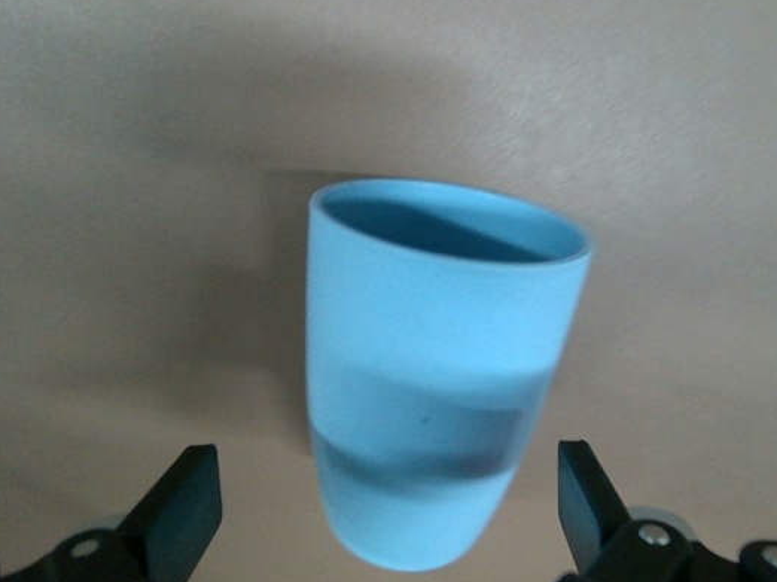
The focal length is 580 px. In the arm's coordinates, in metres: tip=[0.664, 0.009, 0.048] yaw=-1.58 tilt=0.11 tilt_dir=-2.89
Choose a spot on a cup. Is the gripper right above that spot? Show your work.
Cup: pixel (445, 286)
Where the gripper would land: (390, 453)
Offset right in the image ≈ 0.015 m
Offset up in the image ≈ 0.054 m
Image right, in the arm's axes = (cos(yaw), sin(yaw)) = (cos(-1.58), sin(-1.58)) = (-0.009, -1.000)
Image up, in the arm's axes = (-sin(yaw), cos(yaw)) = (1.000, -0.009)
Move = offset right × image right + offset up × image up = 0.015 × (-0.009, -1.000) + 0.054 × (1.000, -0.009) = (0.054, -0.015) m
Target = tip + move = (0.664, 0.009) + (0.054, -0.015) = (0.718, -0.006) m
Distance to move = √(0.054² + (-0.015)²) = 0.056 m
Lined up (within 0.02 m)? 0.056 ≥ 0.02, so no
